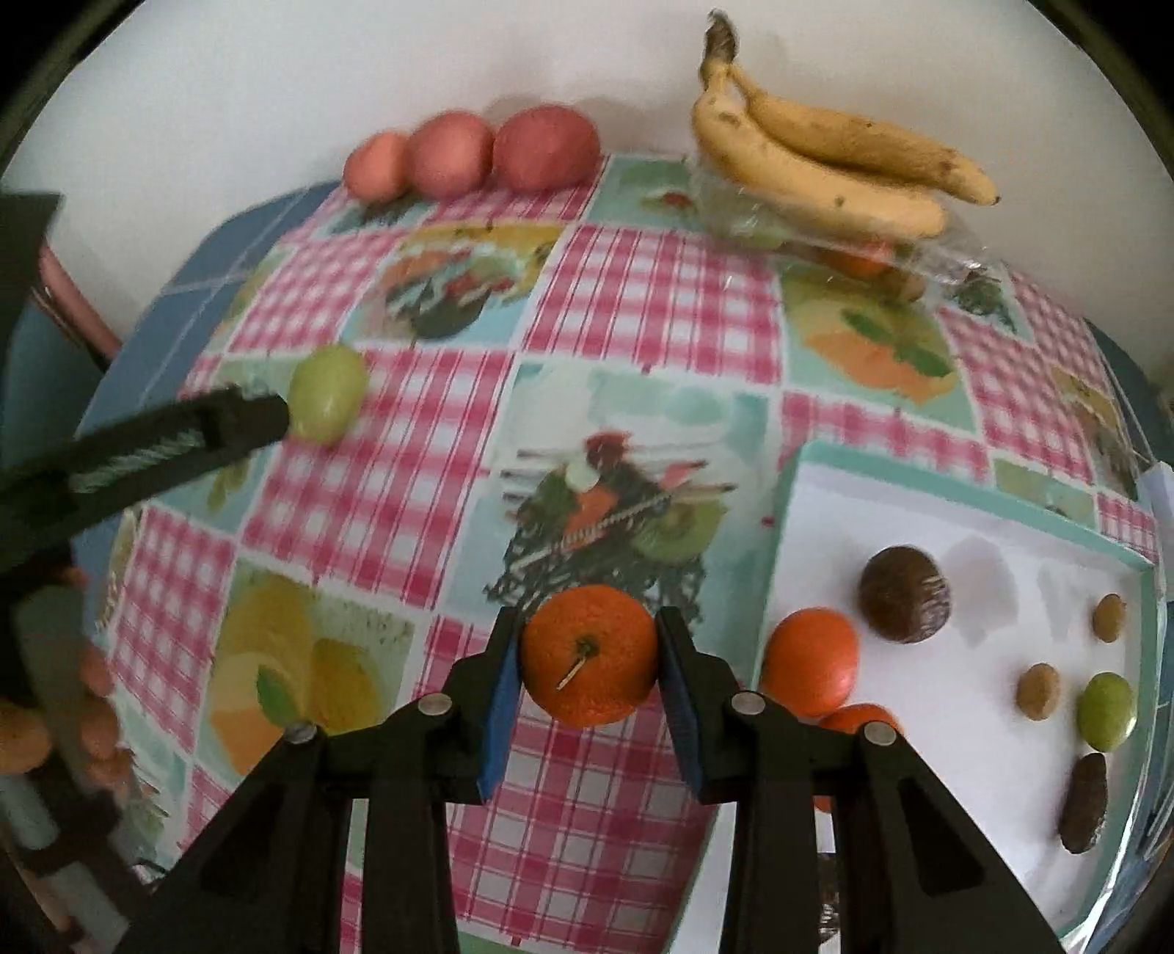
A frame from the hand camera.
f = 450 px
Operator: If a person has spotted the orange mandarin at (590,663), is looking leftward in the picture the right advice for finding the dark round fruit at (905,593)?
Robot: no
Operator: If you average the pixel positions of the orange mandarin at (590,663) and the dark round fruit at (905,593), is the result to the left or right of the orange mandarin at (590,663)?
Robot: right
